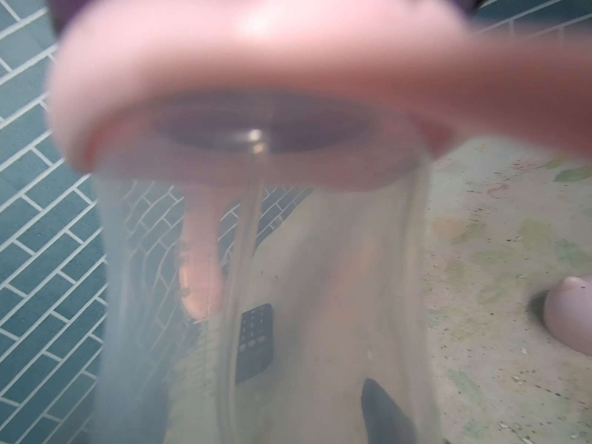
Input: How far does the camera sit from point x=491, y=165 (centimeters)?
Output: 49.5 cm.
Input: What distance is point x=474, y=337 from the camera at (centimeters)?
Output: 31.3 cm.
Input: Along the camera's depth axis, how much farther is point x=475, y=211 than point x=465, y=347 (centimeters)?
Output: 13.1 cm.
